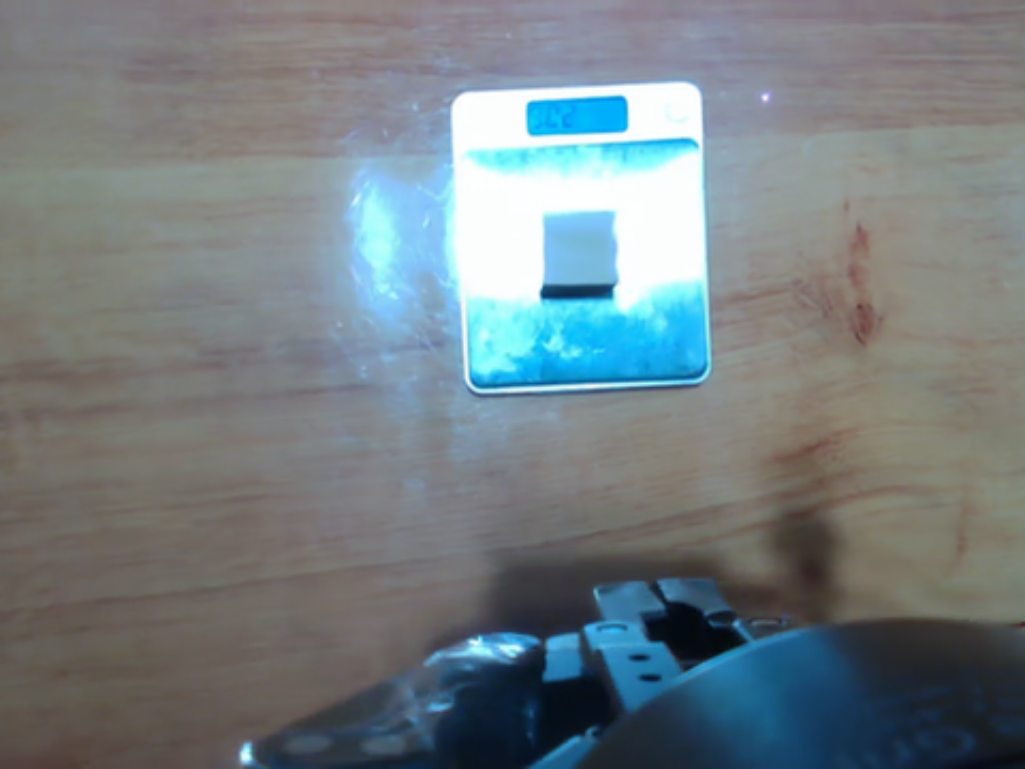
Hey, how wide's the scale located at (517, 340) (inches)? Something like 4.3 in.
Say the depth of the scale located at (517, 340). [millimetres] Depth: 409 mm.
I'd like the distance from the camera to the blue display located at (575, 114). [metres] I'd say 0.411 m.
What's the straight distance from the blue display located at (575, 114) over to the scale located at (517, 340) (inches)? approx 3.9 in
